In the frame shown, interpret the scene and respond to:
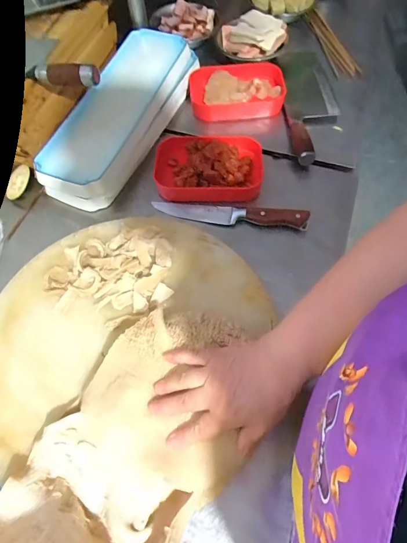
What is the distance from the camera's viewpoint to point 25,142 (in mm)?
567

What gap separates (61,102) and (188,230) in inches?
13.38

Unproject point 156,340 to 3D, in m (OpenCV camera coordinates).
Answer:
(-0.058, 0.084, 0.413)

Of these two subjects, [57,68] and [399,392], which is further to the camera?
[57,68]

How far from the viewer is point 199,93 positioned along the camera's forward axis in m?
0.700

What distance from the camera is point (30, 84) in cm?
55.1

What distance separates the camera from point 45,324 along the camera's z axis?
0.480m

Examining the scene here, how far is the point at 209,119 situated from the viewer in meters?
0.704

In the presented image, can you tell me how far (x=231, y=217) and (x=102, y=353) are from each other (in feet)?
0.986

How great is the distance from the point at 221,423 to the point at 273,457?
137mm

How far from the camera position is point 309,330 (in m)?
0.324

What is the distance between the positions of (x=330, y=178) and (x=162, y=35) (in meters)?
0.469

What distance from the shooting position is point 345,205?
0.630 meters

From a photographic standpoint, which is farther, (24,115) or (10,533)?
(24,115)

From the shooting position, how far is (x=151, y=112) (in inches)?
27.28

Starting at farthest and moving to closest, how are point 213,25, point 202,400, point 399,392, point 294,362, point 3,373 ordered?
point 213,25
point 3,373
point 202,400
point 294,362
point 399,392

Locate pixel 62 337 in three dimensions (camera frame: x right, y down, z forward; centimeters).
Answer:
(-19.7, 9.3, 47.3)

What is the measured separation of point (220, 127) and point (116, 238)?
0.359 metres

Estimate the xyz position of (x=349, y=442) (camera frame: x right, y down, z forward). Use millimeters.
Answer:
(75, 88, 174)

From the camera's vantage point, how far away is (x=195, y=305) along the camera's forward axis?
19.06 inches

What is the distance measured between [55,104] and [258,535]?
71.9cm

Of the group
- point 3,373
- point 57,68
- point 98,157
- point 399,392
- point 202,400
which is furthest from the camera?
point 98,157

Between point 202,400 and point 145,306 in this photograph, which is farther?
point 145,306
